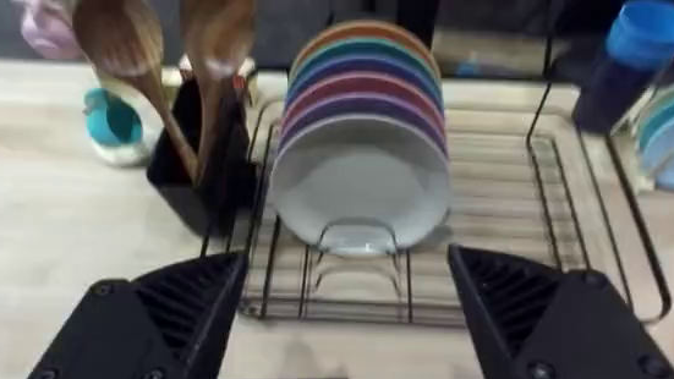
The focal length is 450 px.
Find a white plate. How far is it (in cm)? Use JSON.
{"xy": [359, 193], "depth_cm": 45.6}
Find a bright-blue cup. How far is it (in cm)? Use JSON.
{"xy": [656, 25], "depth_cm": 50.3}
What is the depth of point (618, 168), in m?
0.456
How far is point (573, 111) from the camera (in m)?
0.604
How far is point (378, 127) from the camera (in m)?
0.403
